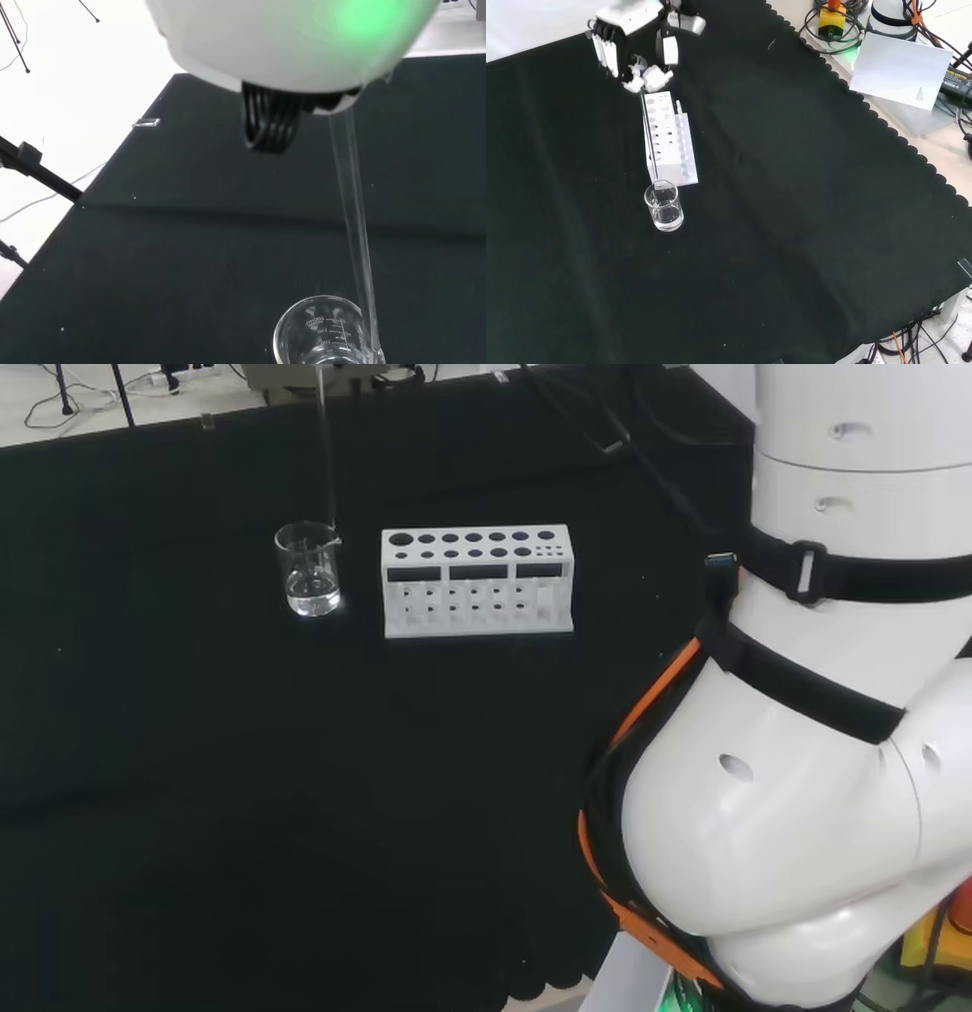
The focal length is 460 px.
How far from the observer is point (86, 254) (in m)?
0.568

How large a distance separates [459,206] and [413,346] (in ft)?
0.543

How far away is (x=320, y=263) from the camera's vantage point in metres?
0.471

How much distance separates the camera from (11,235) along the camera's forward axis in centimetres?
183.7

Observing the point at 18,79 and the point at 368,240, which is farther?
the point at 18,79

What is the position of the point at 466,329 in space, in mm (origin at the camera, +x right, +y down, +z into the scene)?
(183, 121, 388)

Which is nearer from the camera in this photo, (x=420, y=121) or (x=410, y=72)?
(x=420, y=121)

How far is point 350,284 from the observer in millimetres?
445

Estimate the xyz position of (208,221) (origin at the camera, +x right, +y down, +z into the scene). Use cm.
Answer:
(-4.4, 4.6, 55.6)

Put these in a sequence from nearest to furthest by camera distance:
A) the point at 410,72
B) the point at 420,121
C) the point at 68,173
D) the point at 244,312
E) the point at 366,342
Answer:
the point at 366,342
the point at 244,312
the point at 420,121
the point at 410,72
the point at 68,173

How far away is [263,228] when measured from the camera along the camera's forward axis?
525mm

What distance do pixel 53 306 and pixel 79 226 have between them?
0.391 feet

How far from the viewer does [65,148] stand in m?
2.196

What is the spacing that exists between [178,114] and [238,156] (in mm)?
174

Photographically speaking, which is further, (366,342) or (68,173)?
(68,173)

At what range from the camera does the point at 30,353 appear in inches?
18.92

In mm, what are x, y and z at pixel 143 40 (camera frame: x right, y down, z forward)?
(-629, -887, 2901)

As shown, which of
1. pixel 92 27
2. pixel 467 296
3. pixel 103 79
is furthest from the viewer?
pixel 92 27

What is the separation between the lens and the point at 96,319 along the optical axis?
19.35 inches

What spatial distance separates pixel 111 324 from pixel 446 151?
41.8cm

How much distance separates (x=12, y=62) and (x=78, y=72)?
0.717 m

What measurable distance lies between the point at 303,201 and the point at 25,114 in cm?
240.8

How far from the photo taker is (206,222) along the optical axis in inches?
21.83
